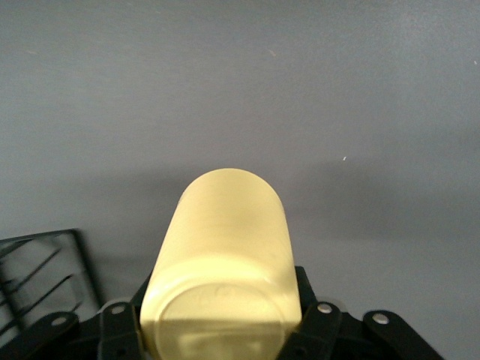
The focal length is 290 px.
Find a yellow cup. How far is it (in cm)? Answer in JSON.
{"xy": [222, 301], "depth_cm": 10.4}
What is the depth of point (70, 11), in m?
0.284
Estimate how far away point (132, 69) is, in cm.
29.2
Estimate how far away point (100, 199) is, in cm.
33.7
